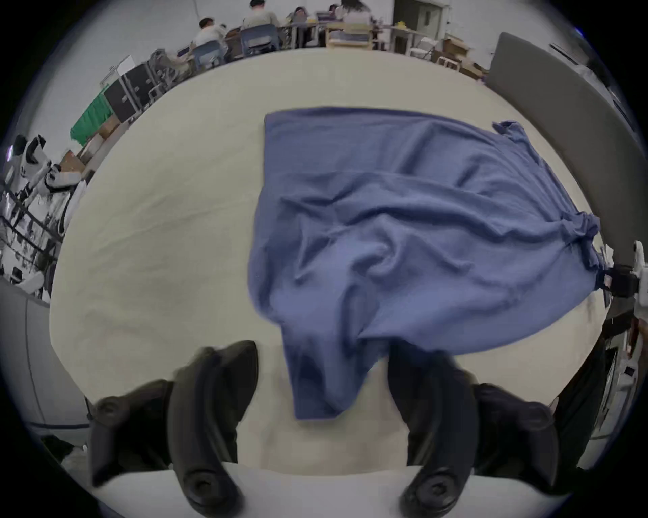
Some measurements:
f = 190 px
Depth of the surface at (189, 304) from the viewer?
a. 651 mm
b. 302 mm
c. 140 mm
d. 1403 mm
c. 140 mm
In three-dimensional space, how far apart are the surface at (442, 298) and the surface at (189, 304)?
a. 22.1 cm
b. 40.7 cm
a. 22.1 cm
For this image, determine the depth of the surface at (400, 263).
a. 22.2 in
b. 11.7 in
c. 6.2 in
c. 6.2 in
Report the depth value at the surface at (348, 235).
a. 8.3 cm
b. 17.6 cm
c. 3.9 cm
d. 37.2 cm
b. 17.6 cm
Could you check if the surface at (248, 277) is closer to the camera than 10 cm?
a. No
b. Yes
a. No
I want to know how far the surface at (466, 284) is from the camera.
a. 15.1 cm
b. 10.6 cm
a. 15.1 cm
